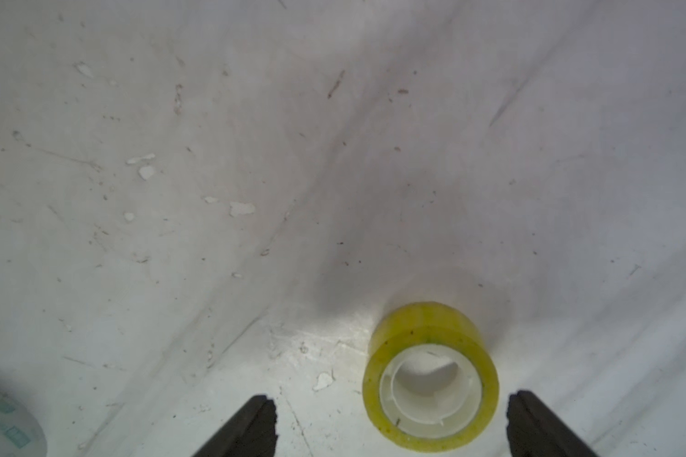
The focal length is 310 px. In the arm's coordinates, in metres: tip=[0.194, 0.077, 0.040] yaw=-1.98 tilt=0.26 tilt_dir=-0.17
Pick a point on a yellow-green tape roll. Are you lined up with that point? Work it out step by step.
Yellow-green tape roll: pixel (429, 376)
Going straight down, the gripper lands at: (392, 380)
Error right in the image ≈ 0.014 m
Error up in the image ≈ -0.009 m
Image right, in the arm's axes = (cos(yaw), sin(yaw)) = (cos(-1.98), sin(-1.98)) = (-0.398, -0.917)
Image up, in the arm's axes = (-sin(yaw), cos(yaw)) = (0.917, -0.398)
Move = error right * image right + error up * image up = 0.014 * (-0.398, -0.917) + (-0.009) * (0.917, -0.398) = (-0.014, -0.009) m
Goal = tip + move = (0.194, 0.077) + (-0.014, -0.009) = (0.180, 0.068) m
Distance to move = sqrt((-0.014)^2 + (-0.009)^2) = 0.017 m
Lined up (within 0.02 m)? 0.017 < 0.02, so yes
